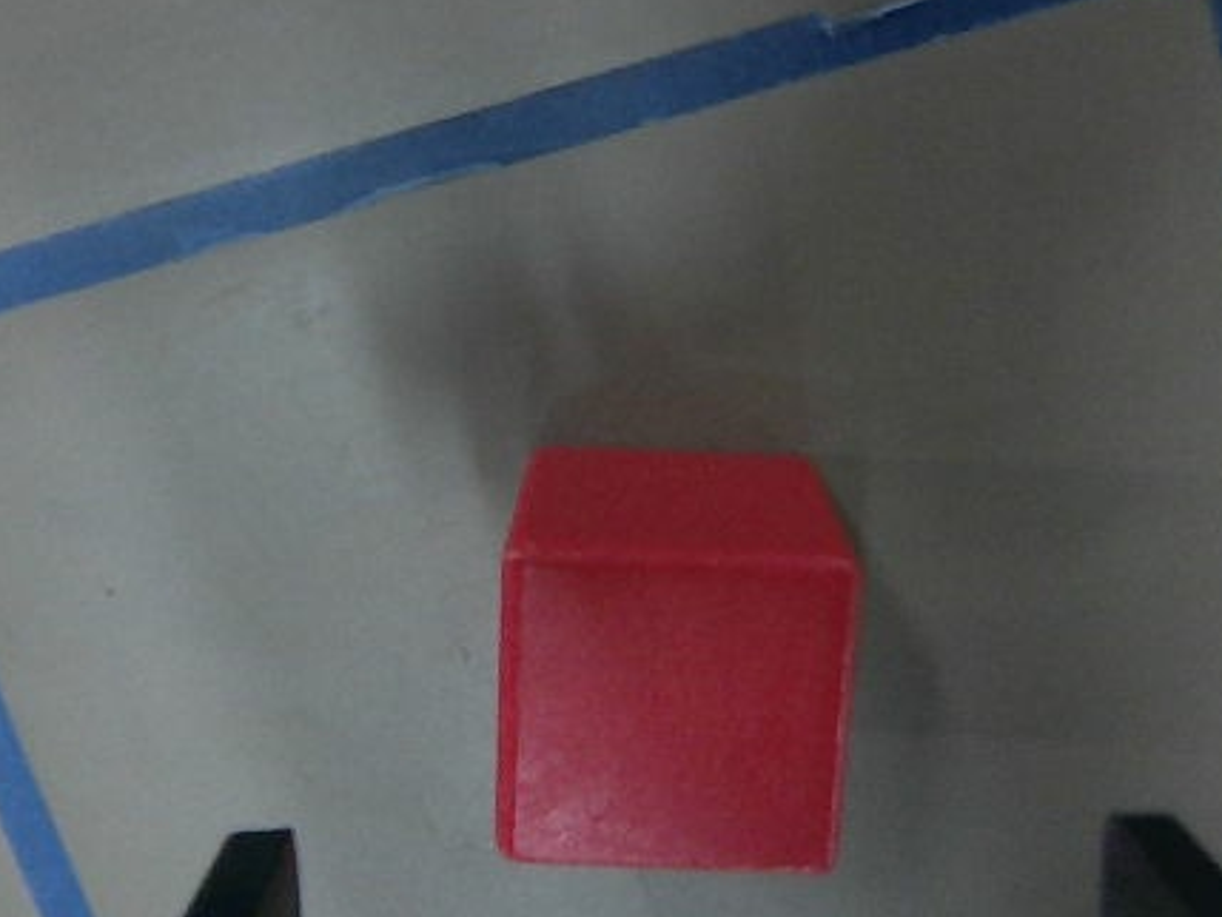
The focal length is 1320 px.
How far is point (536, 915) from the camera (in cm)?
24.9
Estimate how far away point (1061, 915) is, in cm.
24.5
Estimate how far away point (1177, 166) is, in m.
0.21
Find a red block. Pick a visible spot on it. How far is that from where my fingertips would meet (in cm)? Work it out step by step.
Where the fingertips would meet: at (691, 851), depth ≈ 16.0 cm
Red block: at (676, 659), depth ≈ 18.4 cm
Ahead = object depth - fingertip depth = 18.4 - 16.0 = 2.4 cm
Right of the fingertips ≈ 0.0 cm
Down from the fingertips ≈ -1.8 cm
Distance = √(ahead² + right² + down²) = √(2.4² + 0.0² + (-1.8)²) = 3.0 cm
